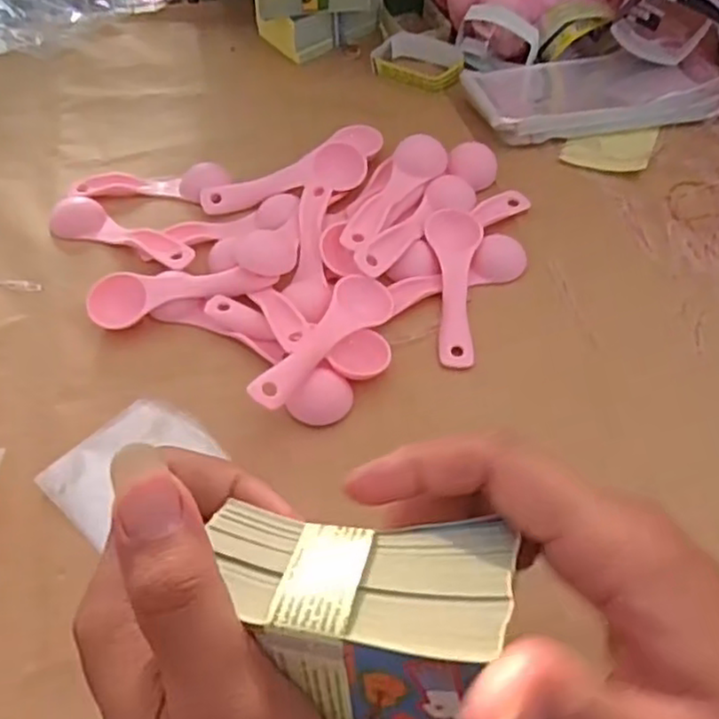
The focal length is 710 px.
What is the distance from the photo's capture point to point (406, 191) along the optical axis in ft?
1.52

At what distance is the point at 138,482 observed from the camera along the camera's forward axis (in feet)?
0.60

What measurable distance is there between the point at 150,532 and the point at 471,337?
270mm

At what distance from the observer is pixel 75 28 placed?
2.031ft

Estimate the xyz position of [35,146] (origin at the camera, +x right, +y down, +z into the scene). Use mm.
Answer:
(-243, -160, 533)

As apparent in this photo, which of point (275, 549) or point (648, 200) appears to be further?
point (648, 200)

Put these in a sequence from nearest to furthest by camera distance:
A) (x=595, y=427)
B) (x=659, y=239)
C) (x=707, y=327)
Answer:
(x=595, y=427) → (x=707, y=327) → (x=659, y=239)

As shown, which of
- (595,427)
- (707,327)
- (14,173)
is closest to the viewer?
(595,427)

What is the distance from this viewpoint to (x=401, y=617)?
187 millimetres

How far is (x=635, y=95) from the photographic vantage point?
573 mm

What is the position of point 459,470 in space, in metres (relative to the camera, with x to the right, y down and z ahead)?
(0.030, 0.033, 0.210)

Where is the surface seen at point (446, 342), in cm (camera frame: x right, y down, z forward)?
(5.1, -1.0, 41.5)

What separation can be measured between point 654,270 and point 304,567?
0.34 metres

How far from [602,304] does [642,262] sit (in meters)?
0.05

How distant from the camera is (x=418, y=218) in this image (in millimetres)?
455

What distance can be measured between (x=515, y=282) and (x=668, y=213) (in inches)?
5.03

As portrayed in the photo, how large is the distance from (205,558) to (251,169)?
0.38m

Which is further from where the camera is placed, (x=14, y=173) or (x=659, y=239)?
(x=14, y=173)

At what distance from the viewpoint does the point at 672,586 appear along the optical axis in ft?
0.59

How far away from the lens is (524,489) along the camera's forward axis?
20.1cm

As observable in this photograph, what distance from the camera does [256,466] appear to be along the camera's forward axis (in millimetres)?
373

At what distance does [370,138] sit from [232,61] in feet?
0.59

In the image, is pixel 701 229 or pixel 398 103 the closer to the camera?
pixel 701 229
